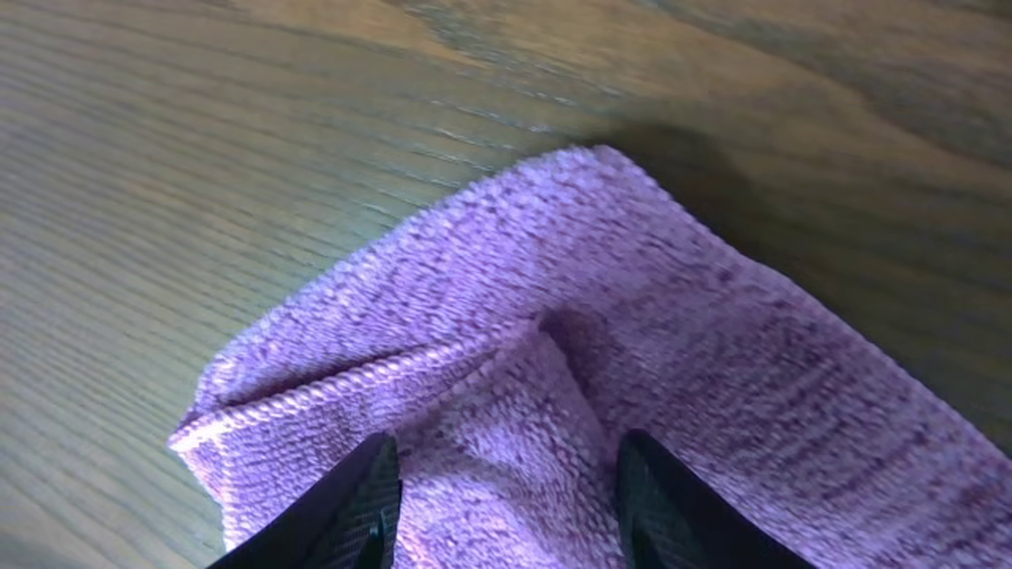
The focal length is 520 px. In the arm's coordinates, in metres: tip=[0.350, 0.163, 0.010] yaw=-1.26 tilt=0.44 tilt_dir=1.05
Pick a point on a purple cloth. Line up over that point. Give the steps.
Purple cloth: at (549, 321)
Going straight down, the gripper lands at: (508, 458)
Offset right in the image ≈ 0.006 m
Offset up in the image ≈ 0.026 m
Image right, in the arm's axes = (cos(yaw), sin(yaw)) = (cos(-1.26), sin(-1.26)) = (0.306, -0.952)
Image up, in the arm's axes = (-sin(yaw), cos(yaw)) = (0.952, 0.306)
Move = offset right × image right + offset up × image up = 0.006 × (0.306, -0.952) + 0.026 × (0.952, 0.306) = (0.027, 0.002) m
New position = tip + move = (0.350, 0.163) + (0.027, 0.002) = (0.377, 0.165) m
Distance to move = √(0.027² + 0.002²) = 0.027 m
Already lined up (within 0.02 m)? 0.027 ≥ 0.02, so no
